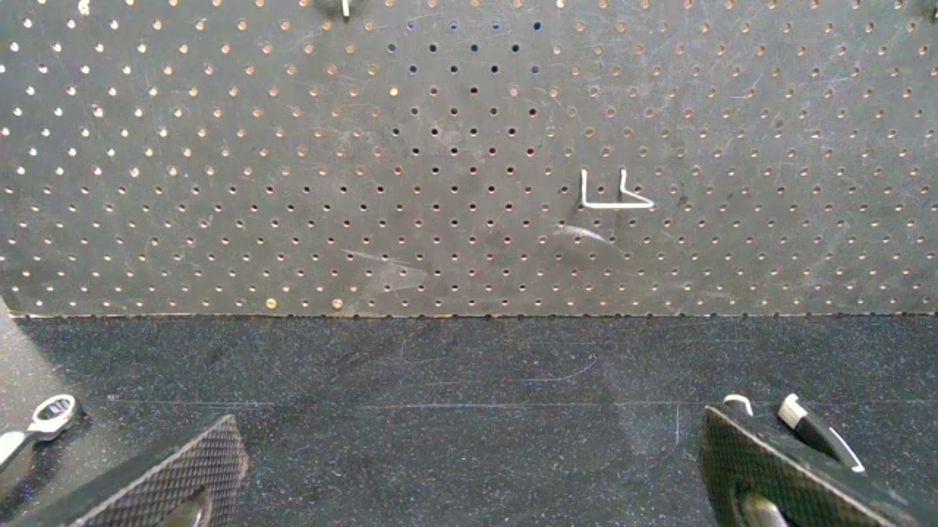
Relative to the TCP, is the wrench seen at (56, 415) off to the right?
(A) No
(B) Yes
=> (A)
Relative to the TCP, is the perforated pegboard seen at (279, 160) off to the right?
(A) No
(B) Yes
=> (A)
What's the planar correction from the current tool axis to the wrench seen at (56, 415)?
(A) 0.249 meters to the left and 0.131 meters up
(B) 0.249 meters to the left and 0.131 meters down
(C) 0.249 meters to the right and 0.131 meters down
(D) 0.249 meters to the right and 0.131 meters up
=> (B)
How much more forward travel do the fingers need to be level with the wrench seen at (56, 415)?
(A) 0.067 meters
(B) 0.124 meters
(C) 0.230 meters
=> (B)
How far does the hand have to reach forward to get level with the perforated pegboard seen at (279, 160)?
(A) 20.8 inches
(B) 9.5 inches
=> (B)
